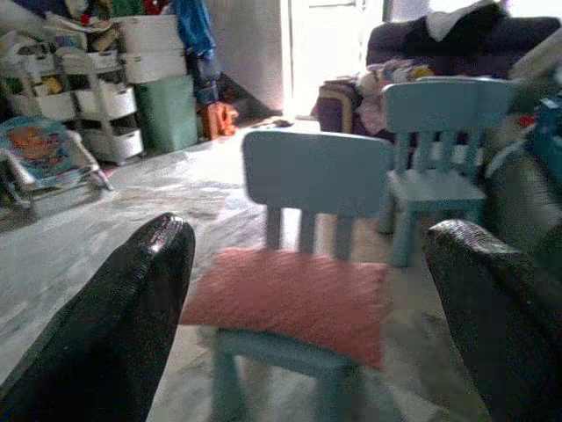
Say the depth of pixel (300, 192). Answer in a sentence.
Relative to the camera, pixel (300, 192) sits at a depth of 905 millimeters.
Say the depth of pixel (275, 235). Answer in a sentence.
Relative to the camera, pixel (275, 235) sits at a depth of 968 millimeters.
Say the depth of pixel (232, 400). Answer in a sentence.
Relative to the camera, pixel (232, 400) sits at a depth of 889 millimeters.
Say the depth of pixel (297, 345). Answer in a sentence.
Relative to the camera, pixel (297, 345) sits at a depth of 746 millimeters.
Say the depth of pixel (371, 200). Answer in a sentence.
Relative to the camera, pixel (371, 200) sits at a depth of 854 millimeters.
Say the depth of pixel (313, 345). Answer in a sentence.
Relative to the camera, pixel (313, 345) sits at a depth of 740 millimeters.
